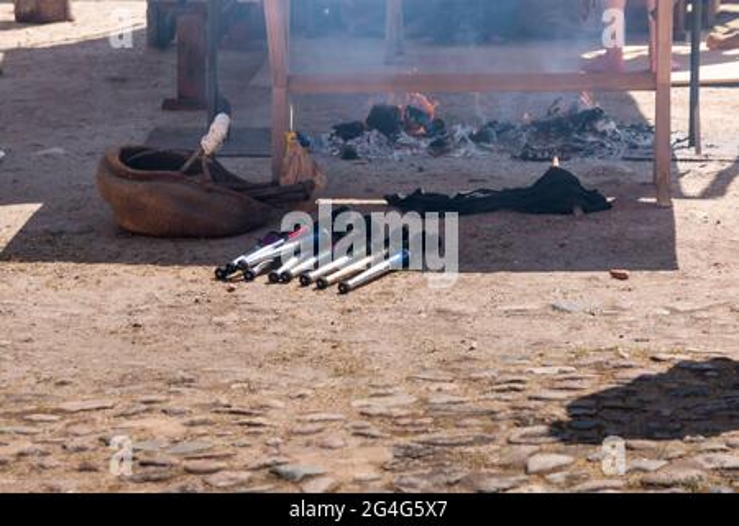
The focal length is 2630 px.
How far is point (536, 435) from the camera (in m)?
9.38
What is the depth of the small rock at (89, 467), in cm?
892.4
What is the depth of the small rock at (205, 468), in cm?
889.9
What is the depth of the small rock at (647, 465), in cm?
888.7
